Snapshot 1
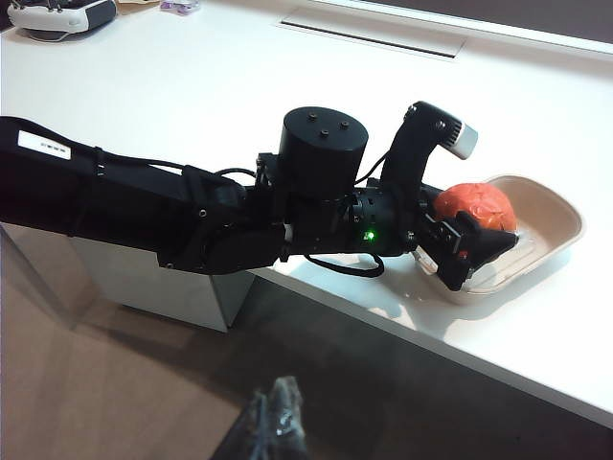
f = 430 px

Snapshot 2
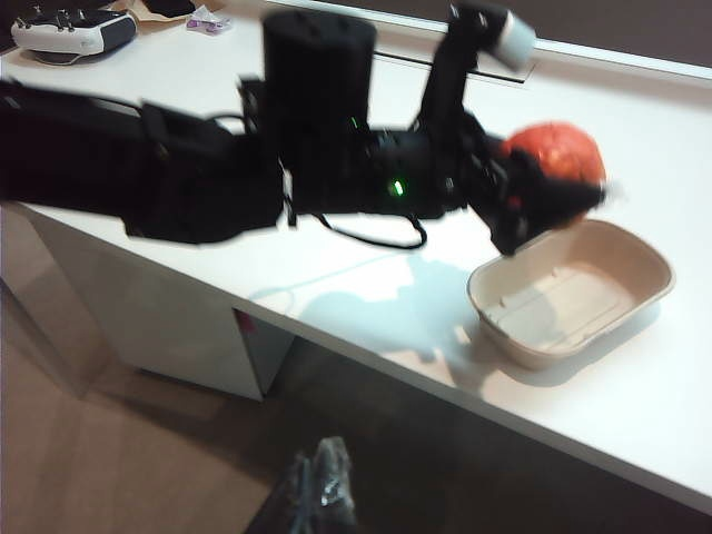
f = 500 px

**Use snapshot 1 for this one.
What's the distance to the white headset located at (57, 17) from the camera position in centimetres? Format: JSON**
{"value_cm": 83.4}

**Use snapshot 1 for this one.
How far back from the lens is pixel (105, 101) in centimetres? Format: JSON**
{"value_cm": 72.0}

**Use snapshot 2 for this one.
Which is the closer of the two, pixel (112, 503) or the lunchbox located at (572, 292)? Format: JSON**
{"value": "lunchbox located at (572, 292)"}

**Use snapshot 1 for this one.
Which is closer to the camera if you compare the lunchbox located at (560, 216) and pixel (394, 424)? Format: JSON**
{"value": "lunchbox located at (560, 216)"}

